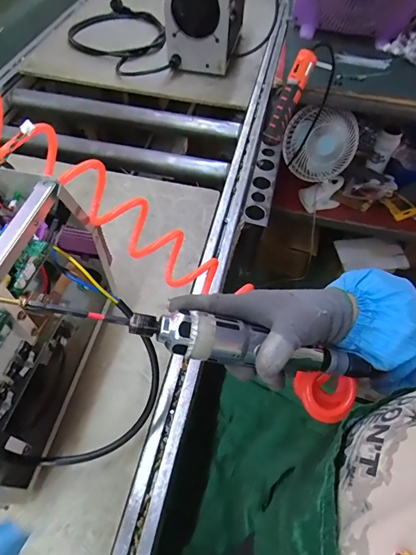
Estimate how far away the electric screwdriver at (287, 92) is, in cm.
78.2
